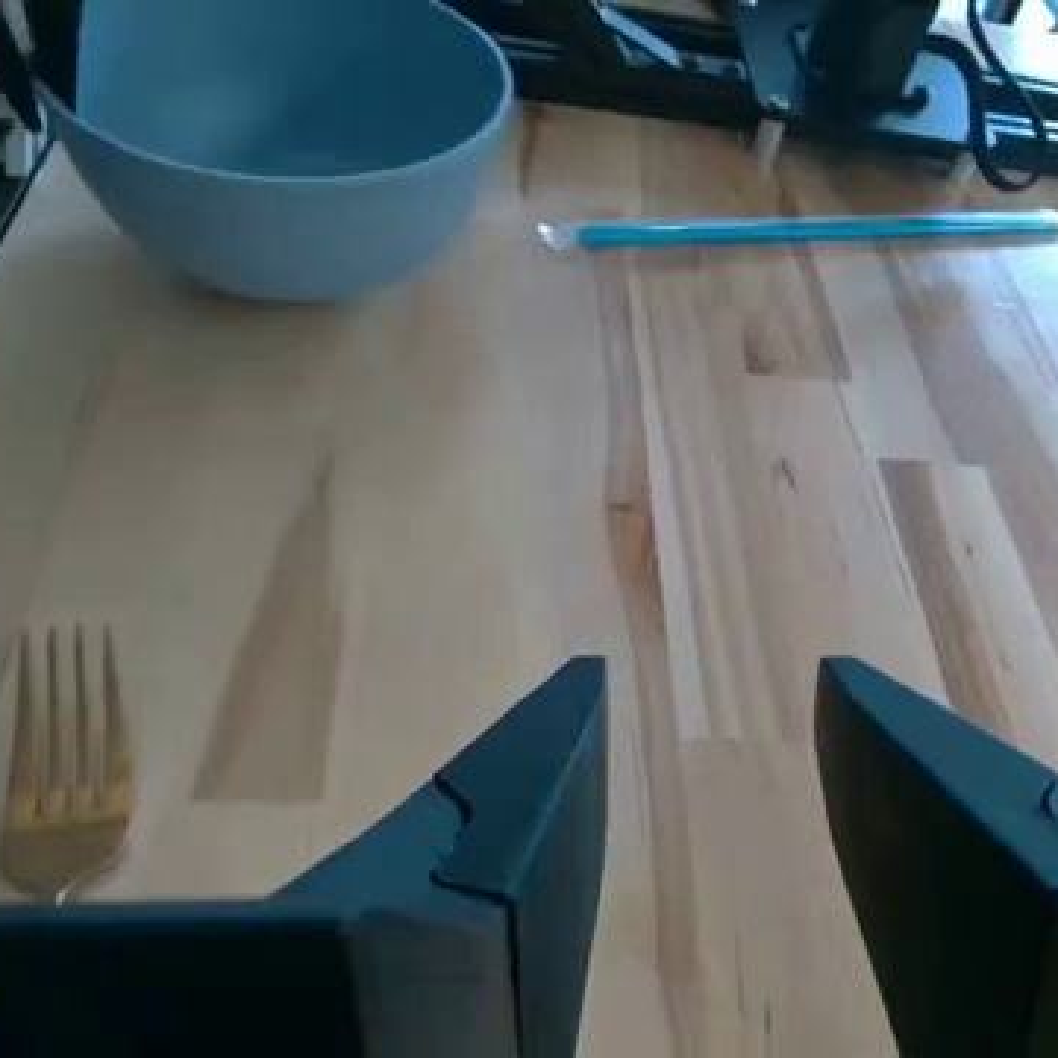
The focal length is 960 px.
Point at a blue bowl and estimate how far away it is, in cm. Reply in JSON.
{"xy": [280, 127], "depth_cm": 36.5}
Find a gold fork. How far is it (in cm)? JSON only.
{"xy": [72, 792], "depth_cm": 22.2}
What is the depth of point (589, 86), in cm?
45.2
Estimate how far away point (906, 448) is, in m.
0.35
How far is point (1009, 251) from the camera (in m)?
0.46
